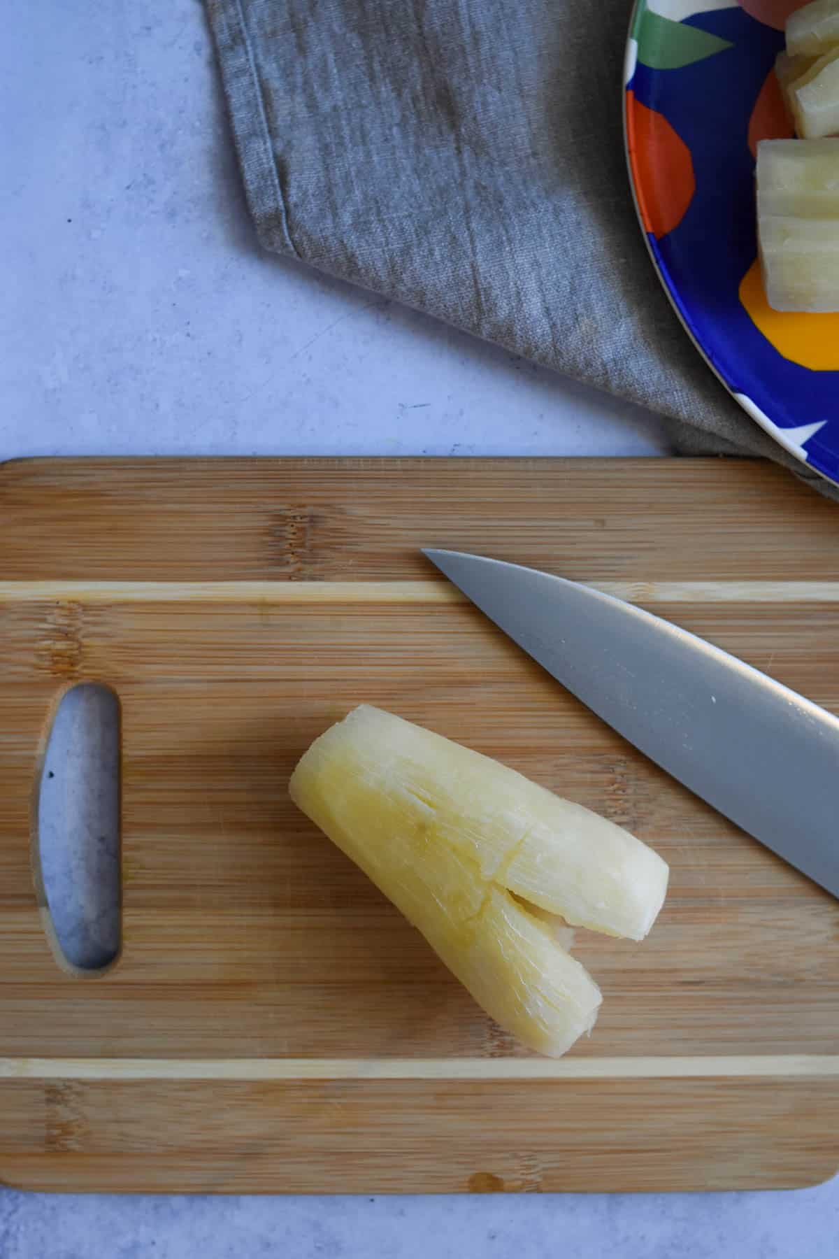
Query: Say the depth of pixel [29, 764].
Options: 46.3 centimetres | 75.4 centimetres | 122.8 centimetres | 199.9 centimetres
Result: 46.3 centimetres
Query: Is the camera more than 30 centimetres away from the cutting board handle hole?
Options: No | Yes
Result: Yes
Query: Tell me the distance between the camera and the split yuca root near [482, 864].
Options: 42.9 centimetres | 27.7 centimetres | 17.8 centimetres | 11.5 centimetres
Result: 42.9 centimetres
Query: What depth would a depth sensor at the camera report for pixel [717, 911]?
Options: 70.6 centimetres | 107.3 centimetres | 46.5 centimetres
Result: 46.5 centimetres
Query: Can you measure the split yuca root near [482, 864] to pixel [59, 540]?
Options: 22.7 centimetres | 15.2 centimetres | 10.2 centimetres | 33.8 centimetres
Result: 15.2 centimetres
